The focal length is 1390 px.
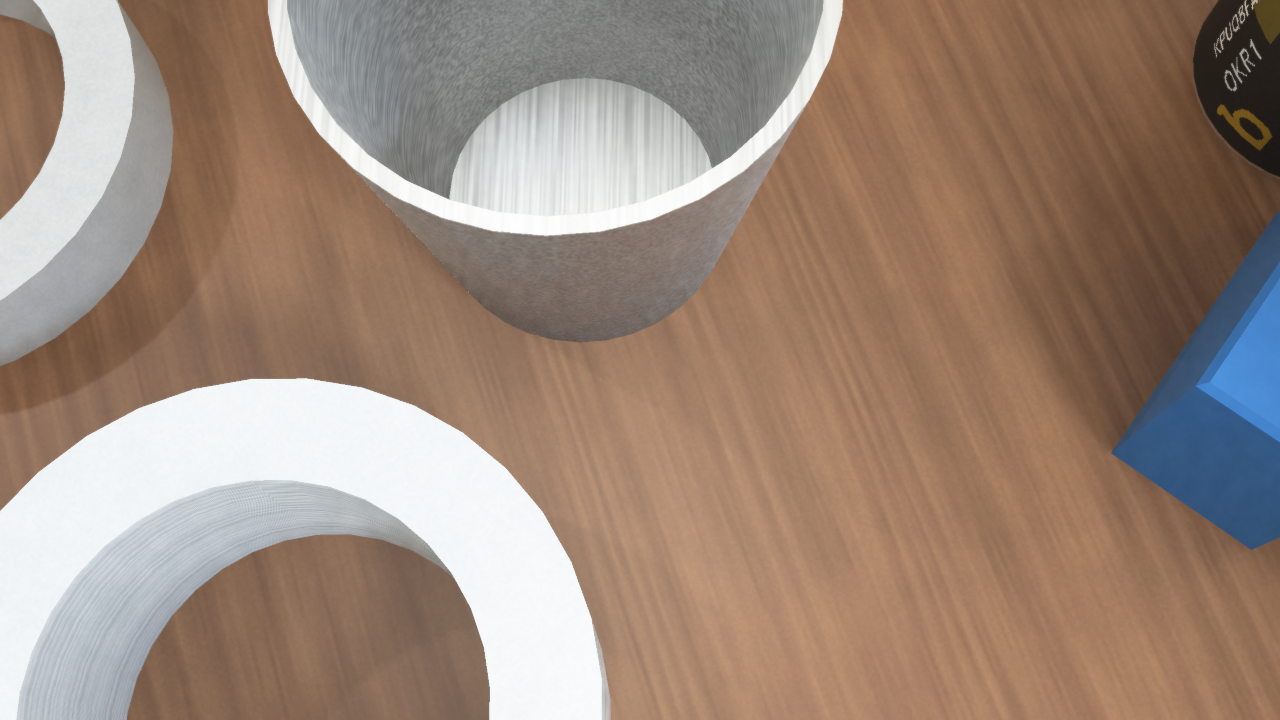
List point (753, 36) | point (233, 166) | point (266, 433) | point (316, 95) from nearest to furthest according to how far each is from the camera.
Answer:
point (316, 95) < point (266, 433) < point (753, 36) < point (233, 166)

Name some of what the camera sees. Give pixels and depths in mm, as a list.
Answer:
- cup (561,136): 302 mm

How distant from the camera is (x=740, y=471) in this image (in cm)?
28.3

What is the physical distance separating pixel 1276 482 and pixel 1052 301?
0.064m

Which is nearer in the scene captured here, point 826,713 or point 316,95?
point 316,95

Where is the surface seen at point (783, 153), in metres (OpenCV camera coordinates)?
(0.031, -0.045, 0.305)

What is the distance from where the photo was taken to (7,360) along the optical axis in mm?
291

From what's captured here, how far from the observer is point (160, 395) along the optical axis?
289mm

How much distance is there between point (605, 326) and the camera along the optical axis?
0.908ft

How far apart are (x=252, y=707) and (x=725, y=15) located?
0.161 meters

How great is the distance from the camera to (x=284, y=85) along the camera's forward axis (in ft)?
1.022

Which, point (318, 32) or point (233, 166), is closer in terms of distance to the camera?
point (318, 32)

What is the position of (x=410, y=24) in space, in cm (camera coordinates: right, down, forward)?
(-4.4, -6.4, 26.4)

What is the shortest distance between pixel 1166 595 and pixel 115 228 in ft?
0.737

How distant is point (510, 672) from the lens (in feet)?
0.735

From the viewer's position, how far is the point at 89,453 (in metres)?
0.236

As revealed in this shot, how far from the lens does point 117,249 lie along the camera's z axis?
0.956ft

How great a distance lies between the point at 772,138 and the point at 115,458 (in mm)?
123
